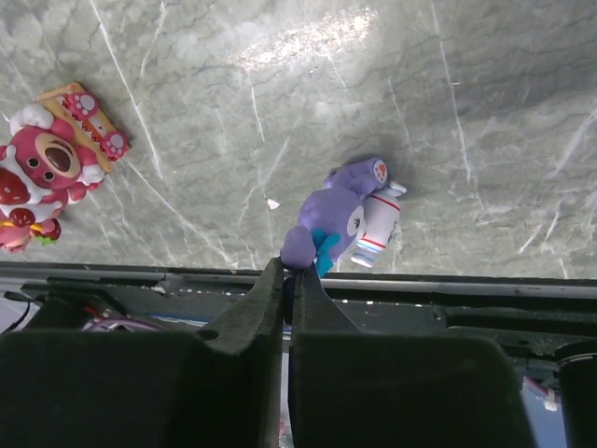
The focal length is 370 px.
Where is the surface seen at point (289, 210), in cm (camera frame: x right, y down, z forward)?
(-1.0, -0.7, 23.6)

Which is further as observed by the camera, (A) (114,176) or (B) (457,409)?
(A) (114,176)

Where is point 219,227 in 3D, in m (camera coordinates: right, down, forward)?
(-0.064, 0.004, 0.275)

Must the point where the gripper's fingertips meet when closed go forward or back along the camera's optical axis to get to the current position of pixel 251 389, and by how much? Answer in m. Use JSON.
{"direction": "back", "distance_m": 0.093}

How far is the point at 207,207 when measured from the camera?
0.261m

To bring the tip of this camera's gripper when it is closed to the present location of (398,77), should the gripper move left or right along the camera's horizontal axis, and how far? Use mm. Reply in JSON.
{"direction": "right", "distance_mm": 44}

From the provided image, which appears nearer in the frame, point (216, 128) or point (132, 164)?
point (216, 128)

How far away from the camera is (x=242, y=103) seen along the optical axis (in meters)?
0.184

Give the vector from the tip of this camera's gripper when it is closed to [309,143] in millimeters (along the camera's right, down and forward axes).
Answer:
(7, -59, 41)

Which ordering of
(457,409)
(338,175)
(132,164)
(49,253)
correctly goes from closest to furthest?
(457,409) → (338,175) → (132,164) → (49,253)

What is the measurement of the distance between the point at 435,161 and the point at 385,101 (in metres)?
0.040

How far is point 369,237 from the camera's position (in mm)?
177

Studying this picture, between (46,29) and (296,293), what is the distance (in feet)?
0.638

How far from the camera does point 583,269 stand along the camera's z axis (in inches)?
7.80

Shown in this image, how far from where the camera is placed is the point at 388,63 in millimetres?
148

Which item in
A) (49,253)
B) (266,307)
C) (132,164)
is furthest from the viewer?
(49,253)

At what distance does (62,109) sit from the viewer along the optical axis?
0.647 ft

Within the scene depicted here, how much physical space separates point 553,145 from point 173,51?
175 mm

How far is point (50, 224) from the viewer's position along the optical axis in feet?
1.062

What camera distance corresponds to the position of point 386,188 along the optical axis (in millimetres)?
184

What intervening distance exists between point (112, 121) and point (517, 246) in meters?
0.248

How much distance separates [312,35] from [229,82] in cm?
5.0

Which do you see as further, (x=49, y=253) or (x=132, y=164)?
(x=49, y=253)

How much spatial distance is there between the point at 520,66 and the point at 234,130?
135 mm

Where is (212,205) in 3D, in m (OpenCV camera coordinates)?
(-0.065, -0.011, 0.258)

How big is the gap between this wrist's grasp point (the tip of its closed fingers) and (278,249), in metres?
0.125

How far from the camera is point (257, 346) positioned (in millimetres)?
66
